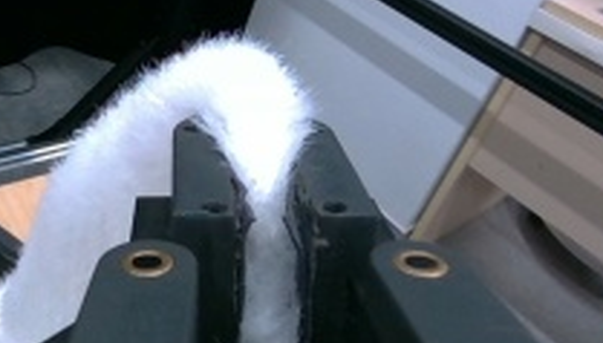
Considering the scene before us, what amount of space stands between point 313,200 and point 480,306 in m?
0.025

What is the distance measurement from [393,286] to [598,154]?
4.636 ft

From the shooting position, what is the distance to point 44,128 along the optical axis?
5.556 ft

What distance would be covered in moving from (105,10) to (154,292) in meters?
1.911

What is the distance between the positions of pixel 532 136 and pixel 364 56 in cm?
43.2

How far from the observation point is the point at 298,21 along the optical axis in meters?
1.718

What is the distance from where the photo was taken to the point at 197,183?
8.7 cm

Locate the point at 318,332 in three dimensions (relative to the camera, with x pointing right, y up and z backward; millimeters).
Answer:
(2, -21, -85)

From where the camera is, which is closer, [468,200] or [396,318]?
[396,318]

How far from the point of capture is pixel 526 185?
147.9cm

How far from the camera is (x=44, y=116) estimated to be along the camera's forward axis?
1.738 meters

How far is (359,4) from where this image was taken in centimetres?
158.5

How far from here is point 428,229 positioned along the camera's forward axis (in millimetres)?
1685

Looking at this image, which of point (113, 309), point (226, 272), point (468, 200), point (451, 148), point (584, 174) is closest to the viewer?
point (113, 309)

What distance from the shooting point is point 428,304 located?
0.067 meters

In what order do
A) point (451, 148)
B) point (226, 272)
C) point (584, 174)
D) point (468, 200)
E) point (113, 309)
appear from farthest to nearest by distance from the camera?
1. point (468, 200)
2. point (451, 148)
3. point (584, 174)
4. point (226, 272)
5. point (113, 309)

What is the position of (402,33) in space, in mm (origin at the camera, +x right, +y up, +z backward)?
(233, 332, -1531)

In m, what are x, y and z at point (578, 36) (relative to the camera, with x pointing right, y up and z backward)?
(0.520, 0.263, -1.284)

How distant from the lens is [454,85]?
1487 millimetres

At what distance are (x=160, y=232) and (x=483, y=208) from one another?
1.962 metres

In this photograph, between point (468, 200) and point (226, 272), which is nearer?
point (226, 272)

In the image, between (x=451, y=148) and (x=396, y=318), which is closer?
(x=396, y=318)

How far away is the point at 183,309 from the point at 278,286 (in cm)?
3.1
